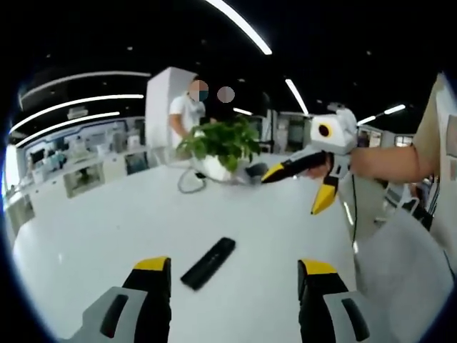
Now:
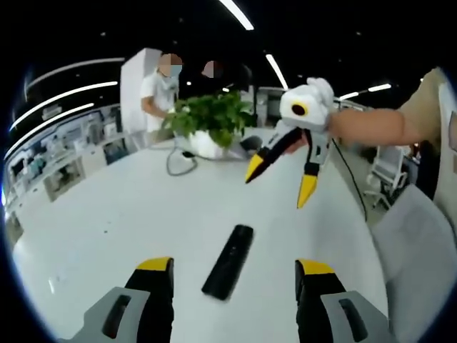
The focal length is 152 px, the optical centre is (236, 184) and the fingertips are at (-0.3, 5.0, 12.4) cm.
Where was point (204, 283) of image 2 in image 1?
[185, 273]
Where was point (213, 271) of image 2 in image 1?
[196, 266]
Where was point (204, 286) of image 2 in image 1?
[184, 276]
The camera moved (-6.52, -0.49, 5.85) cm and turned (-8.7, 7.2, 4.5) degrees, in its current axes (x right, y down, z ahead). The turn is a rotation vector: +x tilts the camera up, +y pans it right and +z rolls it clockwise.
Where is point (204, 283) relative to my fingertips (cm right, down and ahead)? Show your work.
Same point in image 1: (185, 273)
Lens distortion: too large to triangulate
Depth by eye ≈ 18.3 cm
Right of the camera ≈ -4.6 cm
Down from the camera ≈ 14.4 cm
From the fingertips = (right, down, depth) - fingertips = (-4.6, 14.4, 18.3) - (-0.3, 5.0, 12.4) = (-4.3, 9.4, 5.9) cm
Would closing now pinch that exact spot? no
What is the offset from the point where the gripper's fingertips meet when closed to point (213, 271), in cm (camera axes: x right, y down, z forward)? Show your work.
Same point in image 1: (196, 266)
Lens distortion: too large to triangulate
Depth by eye ≈ 19.9 cm
Right of the camera ≈ -3.4 cm
Down from the camera ≈ 13.1 cm
From the fingertips = (right, down, depth) - fingertips = (-3.4, 13.1, 19.9) - (-0.3, 5.0, 12.4) = (-3.1, 8.1, 7.5) cm
Would closing now pinch that exact spot? no
